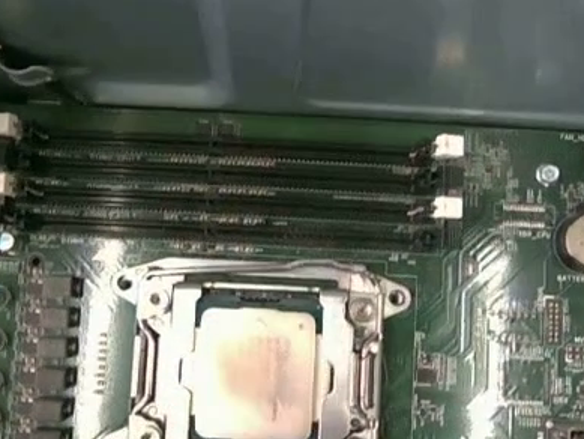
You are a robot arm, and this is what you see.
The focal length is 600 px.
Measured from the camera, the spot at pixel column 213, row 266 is 7.9 inches away.
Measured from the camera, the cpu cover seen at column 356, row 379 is 7.7 inches away.
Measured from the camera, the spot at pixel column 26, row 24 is 6.6 inches away.
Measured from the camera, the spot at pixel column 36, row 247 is 8.0 inches away.
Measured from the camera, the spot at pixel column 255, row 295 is 7.8 inches away.
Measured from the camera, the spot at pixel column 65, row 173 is 8.1 inches away.
